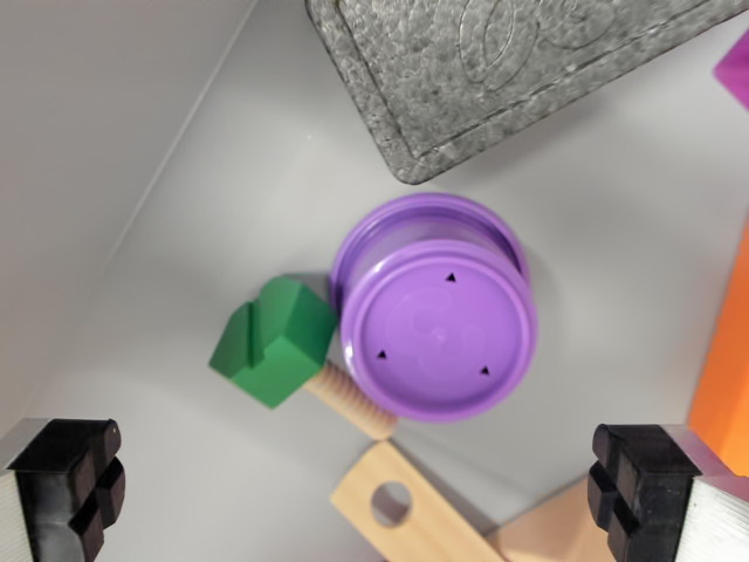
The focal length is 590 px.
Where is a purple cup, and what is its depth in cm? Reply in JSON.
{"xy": [433, 299], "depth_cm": 14.2}
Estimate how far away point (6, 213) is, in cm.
10.6
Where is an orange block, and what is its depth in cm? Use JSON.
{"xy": [719, 418], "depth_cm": 17.5}
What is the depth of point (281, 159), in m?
0.163
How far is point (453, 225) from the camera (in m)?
0.157
